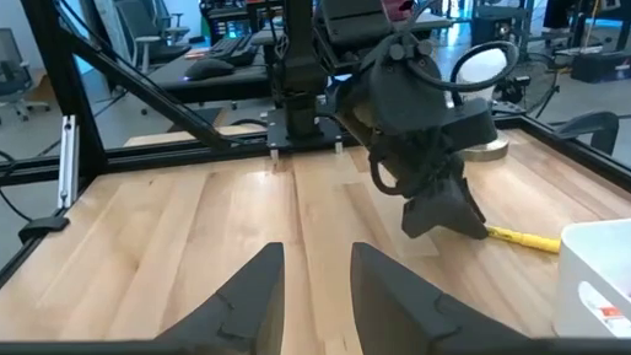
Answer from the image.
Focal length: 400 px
Q: Pixel (73, 215) and pixel (625, 90): which one is nearer to the camera?
a) pixel (625, 90)
b) pixel (73, 215)
A: b)
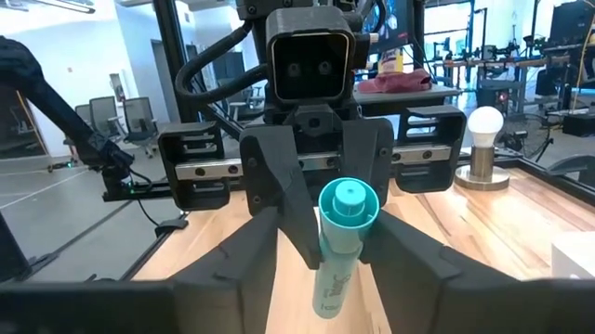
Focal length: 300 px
Q: Pixel (511, 186) and pixel (328, 60): which one is nearer to the camera?
a) pixel (328, 60)
b) pixel (511, 186)
A: a)
